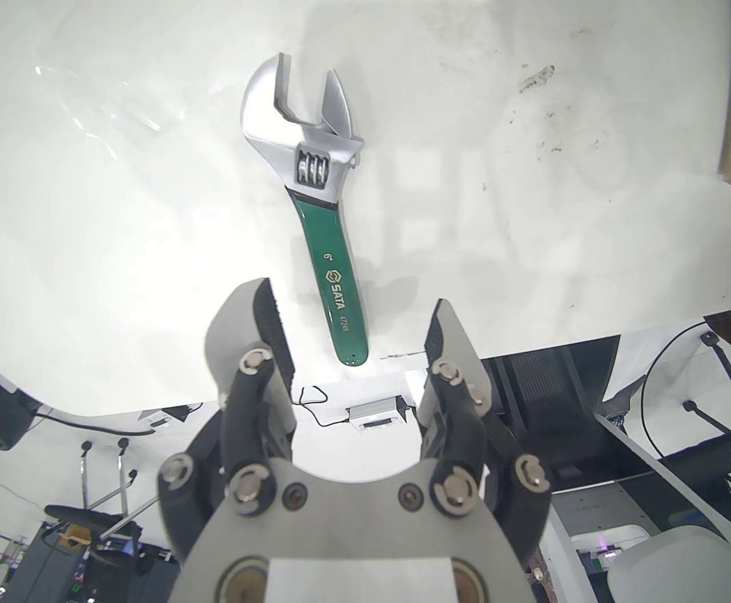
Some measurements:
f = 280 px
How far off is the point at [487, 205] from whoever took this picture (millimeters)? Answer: Estimated at 119mm.
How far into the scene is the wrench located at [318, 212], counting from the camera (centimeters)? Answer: Estimated at 11.4cm.
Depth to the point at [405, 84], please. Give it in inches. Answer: Its depth is about 3.7in.
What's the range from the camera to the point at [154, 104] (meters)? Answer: Looks like 0.096m.
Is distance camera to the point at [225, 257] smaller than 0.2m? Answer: Yes
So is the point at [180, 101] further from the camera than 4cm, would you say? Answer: Yes
